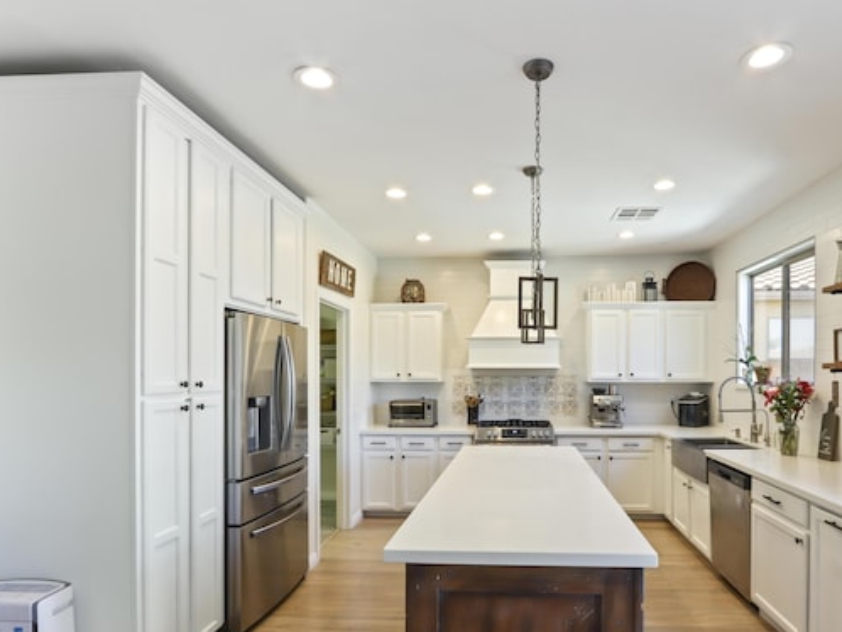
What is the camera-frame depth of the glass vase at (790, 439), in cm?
338.7
